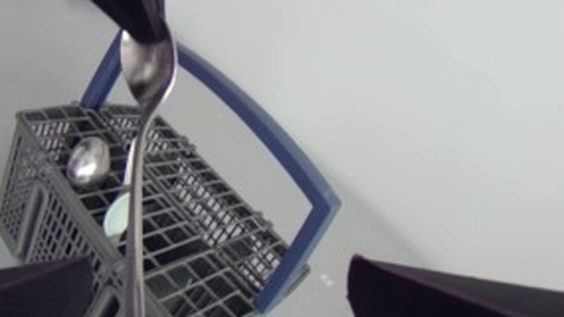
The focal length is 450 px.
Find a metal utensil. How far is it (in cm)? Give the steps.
Location: (92, 155)
Endpoints: (88, 137), (88, 187)
Apparent span = 187 − 137 = 50 px
Actual span ≈ 3.3 cm
Depth = focal length × actual span ÷ apparent span = 450 × 3.3 ÷ 50 = 29.7 cm
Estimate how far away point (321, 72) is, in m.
0.844
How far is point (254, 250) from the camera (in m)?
0.328
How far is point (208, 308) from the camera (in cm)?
25.8
